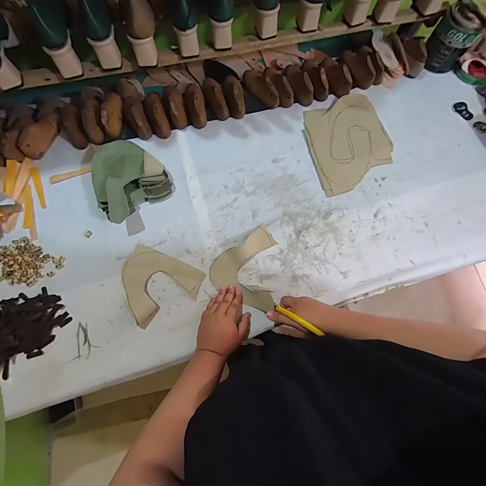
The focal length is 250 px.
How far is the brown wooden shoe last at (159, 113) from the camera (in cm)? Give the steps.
Edges: (149, 94), (165, 139)
True span: about 12.4 cm
Span in the image = sqrt((165 - 149)^2 + (139 - 94)^2) = 48 px
Depth = focal length * true span / span in the image = 250 * 12.4 / 48 = 64.6 cm
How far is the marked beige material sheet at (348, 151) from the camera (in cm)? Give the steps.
Edges: (314, 109), (348, 192)
True span: about 24.1 cm
Span in the image = sqrt((348 - 314)^2 + (192 - 109)^2) = 90 px
Depth = focal length * true span / span in the image = 250 * 24.1 / 90 = 66.9 cm
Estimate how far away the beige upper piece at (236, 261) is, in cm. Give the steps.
Edges: (263, 226), (264, 312)
True span: about 19.6 cm
Span in the image = sqrt((264 - 263)^2 + (312 - 226)^2) = 86 px
Depth = focal length * true span / span in the image = 250 * 19.6 / 86 = 57.0 cm
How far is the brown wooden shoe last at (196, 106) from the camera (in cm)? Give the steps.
Edges: (191, 83), (199, 129)
True span: about 12.5 cm
Span in the image = sqrt((199 - 191)^2 + (129 - 83)^2) = 47 px
Depth = focal length * true span / span in the image = 250 * 12.5 / 47 = 66.5 cm
